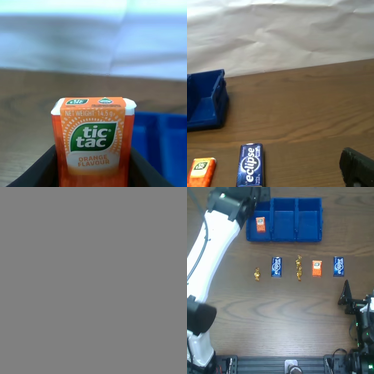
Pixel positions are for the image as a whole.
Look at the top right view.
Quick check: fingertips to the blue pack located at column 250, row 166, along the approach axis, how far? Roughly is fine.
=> about 0.11 meters
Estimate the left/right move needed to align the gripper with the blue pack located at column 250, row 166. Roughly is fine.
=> left by 0.02 meters
